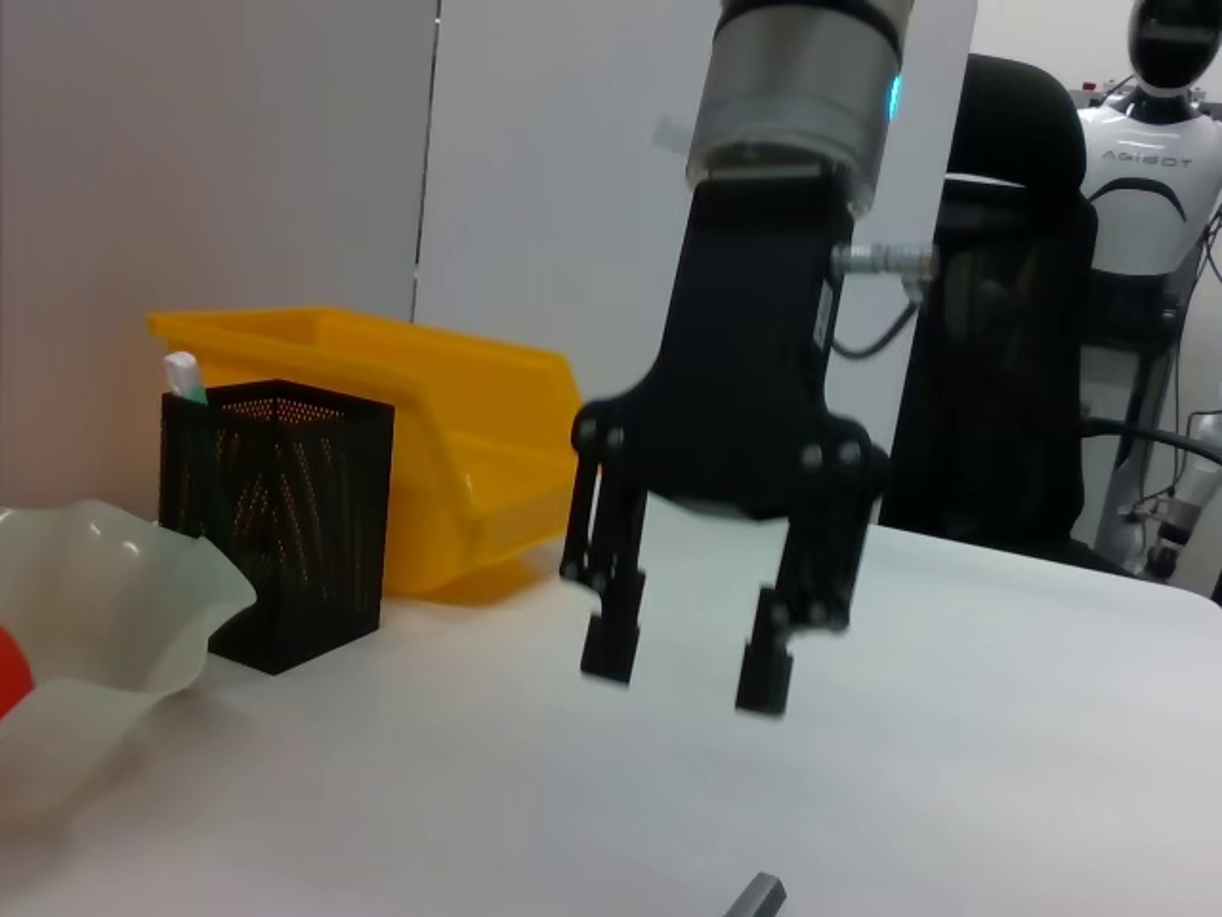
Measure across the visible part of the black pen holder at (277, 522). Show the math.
Real size ~ 9.7 cm
Opposite edges: (162, 522), (387, 531)
Size in pixels = sqrt((387 - 162)**2 + (531 - 522)**2) = 225 px
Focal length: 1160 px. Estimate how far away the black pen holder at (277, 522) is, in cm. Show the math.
Depth = focal length * real size / size in pixels = 1160 * 9.7 / 225 = 50.0 cm
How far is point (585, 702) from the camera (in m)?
0.504
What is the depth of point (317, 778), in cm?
41.8
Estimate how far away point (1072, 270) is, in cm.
192.7
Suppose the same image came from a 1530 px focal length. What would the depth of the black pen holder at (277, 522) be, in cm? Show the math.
Depth = focal length * real size / size in pixels = 1530 * 9.7 / 225 = 66.0 cm
